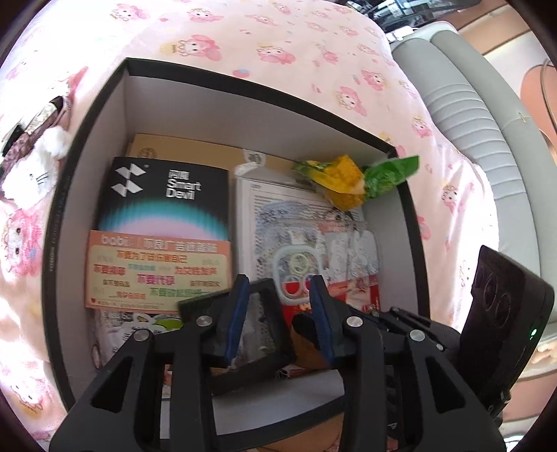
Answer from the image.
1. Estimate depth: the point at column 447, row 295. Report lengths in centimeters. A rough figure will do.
29 cm
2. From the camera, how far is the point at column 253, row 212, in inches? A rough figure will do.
7 in
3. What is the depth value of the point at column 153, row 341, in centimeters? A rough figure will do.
6 cm
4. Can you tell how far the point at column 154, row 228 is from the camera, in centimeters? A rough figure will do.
13 cm
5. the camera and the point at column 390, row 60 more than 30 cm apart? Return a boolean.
true
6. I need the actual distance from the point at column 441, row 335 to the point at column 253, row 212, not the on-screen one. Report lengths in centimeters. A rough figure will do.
19 cm
